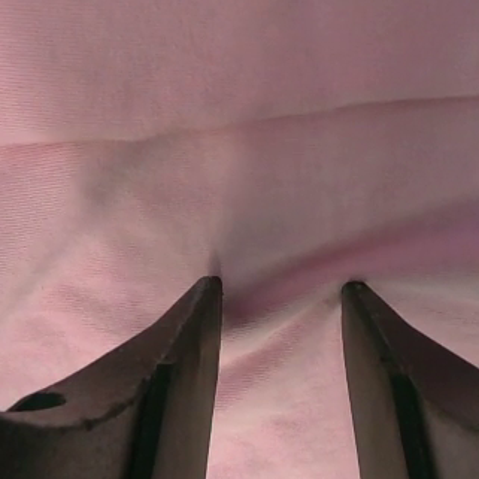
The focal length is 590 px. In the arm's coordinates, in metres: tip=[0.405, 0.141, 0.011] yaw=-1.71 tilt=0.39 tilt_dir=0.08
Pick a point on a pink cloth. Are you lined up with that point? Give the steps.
Pink cloth: pixel (454, 78)
Spot straight below the gripper: (279, 291)
Gap right in the picture ~ 0.038 m
Gap up in the picture ~ 0.056 m
Picture right, in the arm's axes = (cos(yaw), sin(yaw)) = (cos(-1.71), sin(-1.71)) = (-0.139, -0.990)
Picture up, in the arm's axes = (-sin(yaw), cos(yaw)) = (0.990, -0.139)
Move = gap right * picture right + gap up * picture up = 0.038 * (-0.139, -0.990) + 0.056 * (0.990, -0.139) = (0.050, -0.045) m
Target = tip + move = (0.405, 0.141) + (0.050, -0.045) = (0.455, 0.096) m
Length of the move = sqrt(0.050**2 + (-0.045)**2) = 0.067 m
Lined up (within 0.02 m)? 0.067 >= 0.02, so no
